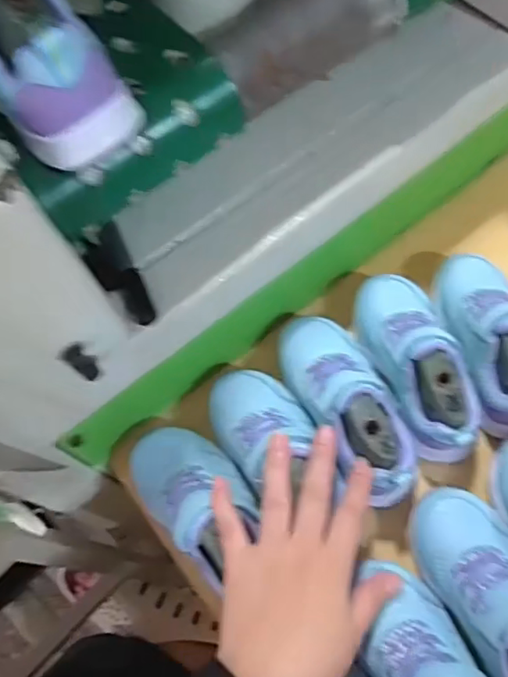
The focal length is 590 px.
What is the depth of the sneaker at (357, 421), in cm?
47.7
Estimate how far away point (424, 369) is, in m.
0.454
